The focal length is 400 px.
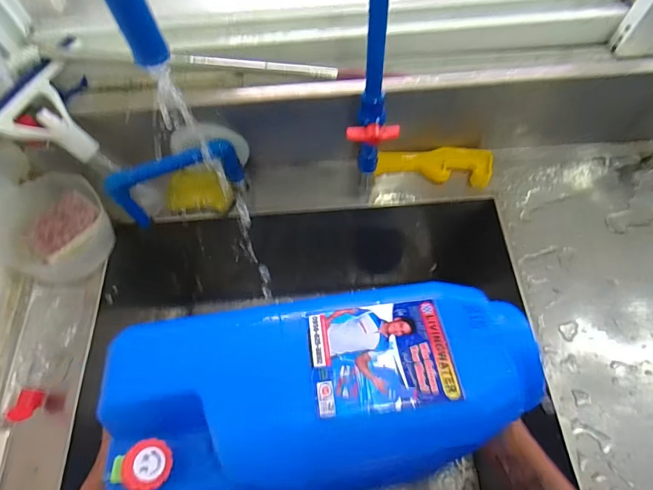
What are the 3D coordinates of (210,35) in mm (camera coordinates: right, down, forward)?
(-163, -294, 565)

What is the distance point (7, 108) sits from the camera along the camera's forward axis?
50.9cm

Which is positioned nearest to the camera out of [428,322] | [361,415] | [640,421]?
[361,415]

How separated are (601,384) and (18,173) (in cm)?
87.2

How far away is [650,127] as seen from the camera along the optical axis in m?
0.66

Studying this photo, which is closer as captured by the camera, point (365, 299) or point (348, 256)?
point (365, 299)

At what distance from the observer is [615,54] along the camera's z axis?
580mm

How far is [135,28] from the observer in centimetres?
21.5

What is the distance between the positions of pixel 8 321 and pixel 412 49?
68.6cm

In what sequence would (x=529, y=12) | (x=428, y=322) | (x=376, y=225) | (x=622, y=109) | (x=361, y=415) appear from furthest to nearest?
(x=376, y=225) → (x=622, y=109) → (x=529, y=12) → (x=428, y=322) → (x=361, y=415)

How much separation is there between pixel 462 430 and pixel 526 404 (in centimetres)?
7.1

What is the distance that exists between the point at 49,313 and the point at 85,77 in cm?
34.7

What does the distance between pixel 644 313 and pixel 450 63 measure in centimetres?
44.5

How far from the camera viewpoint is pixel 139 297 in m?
0.66

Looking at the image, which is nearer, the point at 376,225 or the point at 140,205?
the point at 140,205

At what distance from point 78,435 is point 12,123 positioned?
0.40m

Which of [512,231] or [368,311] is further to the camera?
[512,231]

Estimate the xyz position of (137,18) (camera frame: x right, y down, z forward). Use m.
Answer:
(-0.100, -0.119, 0.213)

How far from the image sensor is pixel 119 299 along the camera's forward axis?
0.62 metres

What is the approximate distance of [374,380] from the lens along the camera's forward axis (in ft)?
1.19

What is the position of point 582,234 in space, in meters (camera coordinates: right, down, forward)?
(0.393, -0.017, 0.619)

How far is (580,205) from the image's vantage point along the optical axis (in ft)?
2.15

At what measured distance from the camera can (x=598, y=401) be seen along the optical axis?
0.51 metres
